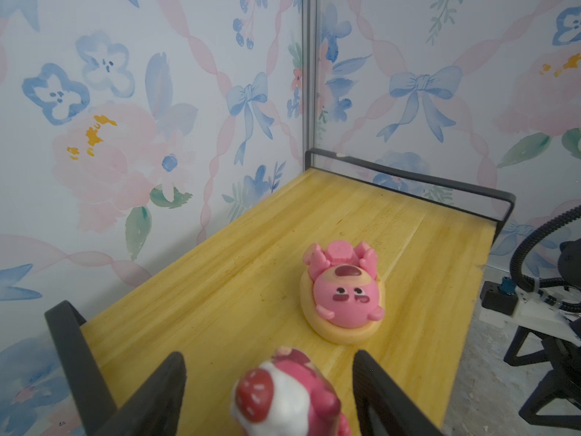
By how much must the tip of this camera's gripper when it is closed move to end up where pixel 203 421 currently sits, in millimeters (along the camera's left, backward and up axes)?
(35, -25, -44)

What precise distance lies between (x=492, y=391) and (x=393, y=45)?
26.60 inches

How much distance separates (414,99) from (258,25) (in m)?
0.401

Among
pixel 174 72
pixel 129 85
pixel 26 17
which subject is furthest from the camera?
pixel 174 72

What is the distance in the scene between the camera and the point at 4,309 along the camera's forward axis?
26.9cm

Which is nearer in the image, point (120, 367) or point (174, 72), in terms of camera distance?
point (120, 367)

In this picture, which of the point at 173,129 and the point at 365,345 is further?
the point at 173,129

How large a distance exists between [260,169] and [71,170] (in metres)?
0.418

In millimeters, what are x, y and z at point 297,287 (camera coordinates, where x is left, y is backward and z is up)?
(-4, -181, -48)

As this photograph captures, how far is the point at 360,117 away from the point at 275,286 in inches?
25.62

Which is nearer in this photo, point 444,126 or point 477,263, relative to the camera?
point 477,263

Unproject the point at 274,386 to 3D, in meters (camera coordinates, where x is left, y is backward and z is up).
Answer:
(0.005, -0.074, -0.049)

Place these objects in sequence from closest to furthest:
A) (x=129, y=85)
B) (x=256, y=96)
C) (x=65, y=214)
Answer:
(x=65, y=214)
(x=129, y=85)
(x=256, y=96)

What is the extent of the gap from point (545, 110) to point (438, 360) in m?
0.623

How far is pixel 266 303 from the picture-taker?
0.560ft

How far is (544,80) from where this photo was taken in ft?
1.666

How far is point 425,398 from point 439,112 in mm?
646

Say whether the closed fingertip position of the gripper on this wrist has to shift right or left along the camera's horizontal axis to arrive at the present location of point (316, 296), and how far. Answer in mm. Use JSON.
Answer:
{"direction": "right", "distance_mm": 24}

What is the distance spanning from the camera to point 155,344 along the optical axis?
0.484ft

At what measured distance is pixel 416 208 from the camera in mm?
253

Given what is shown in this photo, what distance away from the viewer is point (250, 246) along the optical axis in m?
0.216

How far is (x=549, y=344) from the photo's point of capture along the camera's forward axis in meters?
0.328

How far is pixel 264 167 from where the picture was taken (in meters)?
0.670

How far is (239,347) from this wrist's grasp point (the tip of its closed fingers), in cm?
6.3

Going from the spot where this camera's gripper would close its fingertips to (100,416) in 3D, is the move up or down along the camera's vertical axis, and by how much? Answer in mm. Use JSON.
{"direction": "down", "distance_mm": 29}

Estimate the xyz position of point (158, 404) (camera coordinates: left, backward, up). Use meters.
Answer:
(0.038, -0.066, -0.051)

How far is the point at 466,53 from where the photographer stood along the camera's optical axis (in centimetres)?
54.3
